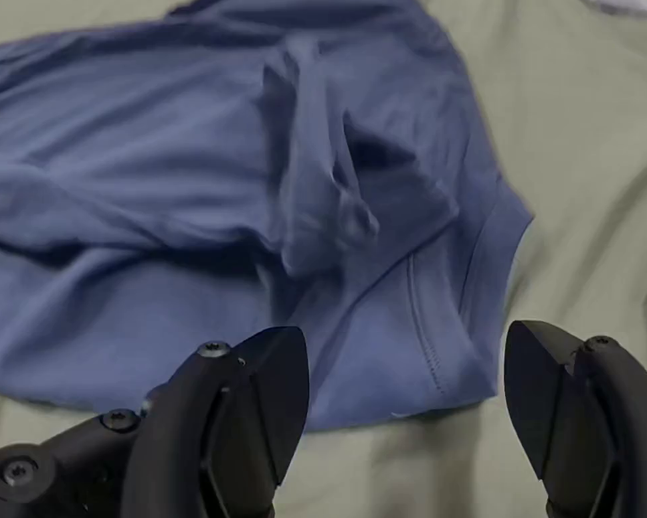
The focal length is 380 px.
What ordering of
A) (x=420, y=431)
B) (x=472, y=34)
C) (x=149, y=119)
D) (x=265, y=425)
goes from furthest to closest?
(x=472, y=34), (x=149, y=119), (x=420, y=431), (x=265, y=425)

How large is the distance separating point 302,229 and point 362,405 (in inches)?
2.93

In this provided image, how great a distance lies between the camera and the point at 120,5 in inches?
12.35

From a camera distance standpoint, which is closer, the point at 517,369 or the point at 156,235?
the point at 517,369

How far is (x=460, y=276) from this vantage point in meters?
0.16

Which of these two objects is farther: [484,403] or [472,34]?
[472,34]

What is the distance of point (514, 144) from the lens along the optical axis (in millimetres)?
189

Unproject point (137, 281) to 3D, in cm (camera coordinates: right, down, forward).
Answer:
(-9.1, 1.5, 17.6)

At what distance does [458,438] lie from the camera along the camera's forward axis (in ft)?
0.45

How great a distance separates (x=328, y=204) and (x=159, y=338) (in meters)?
0.10

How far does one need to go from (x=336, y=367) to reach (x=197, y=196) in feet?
0.34

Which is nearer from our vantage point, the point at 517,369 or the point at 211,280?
the point at 517,369

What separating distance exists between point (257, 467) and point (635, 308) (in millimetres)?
174

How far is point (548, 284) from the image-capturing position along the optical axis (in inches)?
6.08

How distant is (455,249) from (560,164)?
0.285 ft

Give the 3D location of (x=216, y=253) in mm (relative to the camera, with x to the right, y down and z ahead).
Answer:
(-51, -1, 179)

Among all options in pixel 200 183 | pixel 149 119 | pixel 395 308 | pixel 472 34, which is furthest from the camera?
pixel 472 34

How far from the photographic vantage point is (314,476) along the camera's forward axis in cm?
13.8

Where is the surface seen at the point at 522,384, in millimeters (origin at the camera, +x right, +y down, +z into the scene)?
(54, 39, 98)

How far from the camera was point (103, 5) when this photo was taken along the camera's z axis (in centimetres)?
32.1

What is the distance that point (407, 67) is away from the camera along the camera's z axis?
0.704 ft

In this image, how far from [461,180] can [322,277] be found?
81 mm

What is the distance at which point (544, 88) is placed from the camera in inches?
8.16
